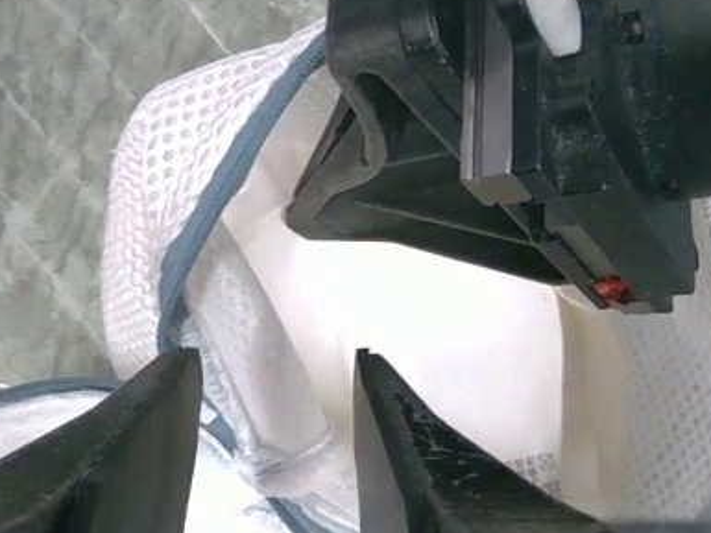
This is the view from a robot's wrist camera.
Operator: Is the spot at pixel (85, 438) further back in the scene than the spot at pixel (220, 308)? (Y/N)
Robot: N
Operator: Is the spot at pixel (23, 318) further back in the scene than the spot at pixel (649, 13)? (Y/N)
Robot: Y
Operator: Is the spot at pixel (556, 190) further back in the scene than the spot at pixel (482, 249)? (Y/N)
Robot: N
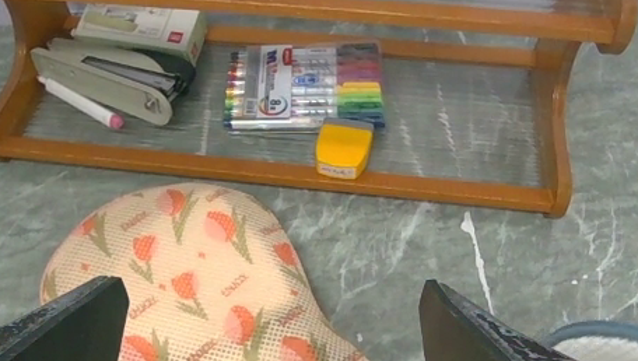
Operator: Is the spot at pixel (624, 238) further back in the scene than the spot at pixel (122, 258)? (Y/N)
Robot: Y
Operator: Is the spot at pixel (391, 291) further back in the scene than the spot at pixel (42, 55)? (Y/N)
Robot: N
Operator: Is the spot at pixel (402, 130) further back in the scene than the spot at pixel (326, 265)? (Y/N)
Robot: Y
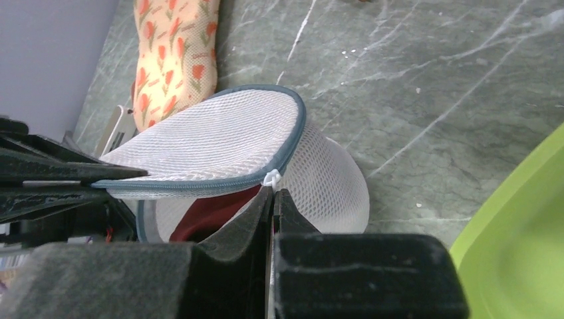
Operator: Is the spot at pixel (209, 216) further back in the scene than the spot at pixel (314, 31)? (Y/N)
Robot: N
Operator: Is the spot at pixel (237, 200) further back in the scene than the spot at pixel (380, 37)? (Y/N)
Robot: N
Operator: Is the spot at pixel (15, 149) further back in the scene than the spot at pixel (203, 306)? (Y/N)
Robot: Y
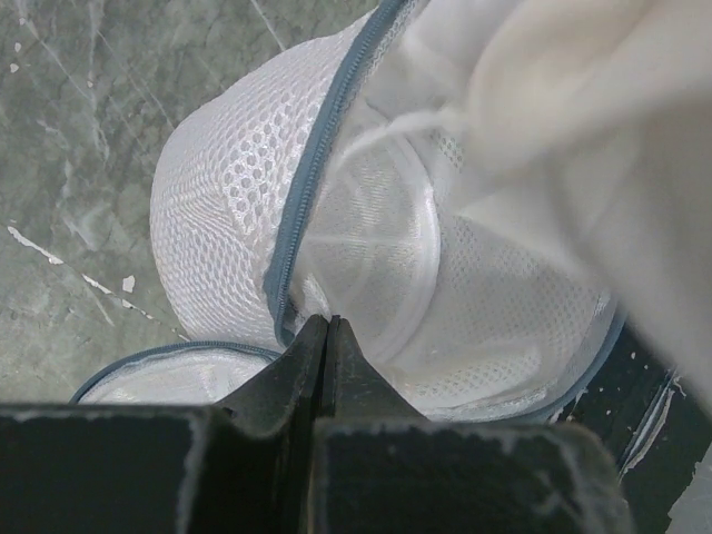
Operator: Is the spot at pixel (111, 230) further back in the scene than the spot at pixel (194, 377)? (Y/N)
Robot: Y
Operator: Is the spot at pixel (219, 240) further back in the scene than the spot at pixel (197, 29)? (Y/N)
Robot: N
